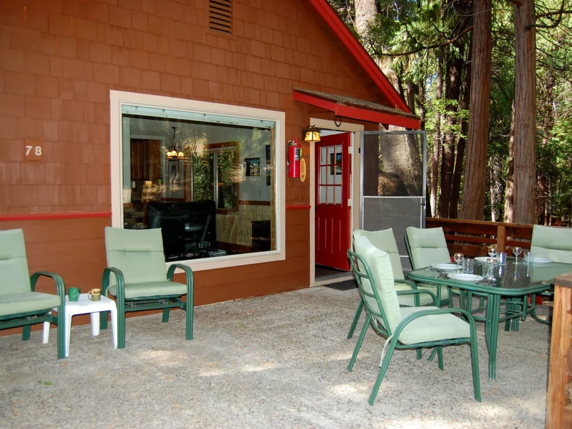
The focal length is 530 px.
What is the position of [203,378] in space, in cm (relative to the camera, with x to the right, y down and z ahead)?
(-56, 112, 358)

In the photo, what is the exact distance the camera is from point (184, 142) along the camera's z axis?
5.63 metres

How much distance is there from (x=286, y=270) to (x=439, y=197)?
760 centimetres

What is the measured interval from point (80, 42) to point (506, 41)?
975 cm

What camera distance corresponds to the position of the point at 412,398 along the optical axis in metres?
3.28

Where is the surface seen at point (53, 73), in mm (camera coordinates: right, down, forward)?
(-2064, -1255, 4616)

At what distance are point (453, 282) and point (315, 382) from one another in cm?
117

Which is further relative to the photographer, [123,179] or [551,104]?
[551,104]

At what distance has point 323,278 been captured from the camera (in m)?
7.35

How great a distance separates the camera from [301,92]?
21.5 feet

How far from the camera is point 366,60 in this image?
7.25 meters

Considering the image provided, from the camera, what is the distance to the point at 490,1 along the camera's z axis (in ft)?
28.8

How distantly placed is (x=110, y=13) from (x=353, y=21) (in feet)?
30.5

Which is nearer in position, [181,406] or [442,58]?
[181,406]

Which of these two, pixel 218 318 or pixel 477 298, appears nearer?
pixel 218 318

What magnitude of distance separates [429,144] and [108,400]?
13826mm

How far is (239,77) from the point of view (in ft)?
19.9

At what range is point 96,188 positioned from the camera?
16.1ft

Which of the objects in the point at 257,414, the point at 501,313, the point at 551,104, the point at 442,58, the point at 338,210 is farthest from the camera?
the point at 551,104

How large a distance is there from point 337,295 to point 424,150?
232 cm

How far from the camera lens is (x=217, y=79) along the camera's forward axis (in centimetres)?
583

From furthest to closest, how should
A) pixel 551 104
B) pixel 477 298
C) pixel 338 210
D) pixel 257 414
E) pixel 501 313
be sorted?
pixel 551 104
pixel 338 210
pixel 477 298
pixel 501 313
pixel 257 414

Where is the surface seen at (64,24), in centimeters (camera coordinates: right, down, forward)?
(-199, -171, 467)
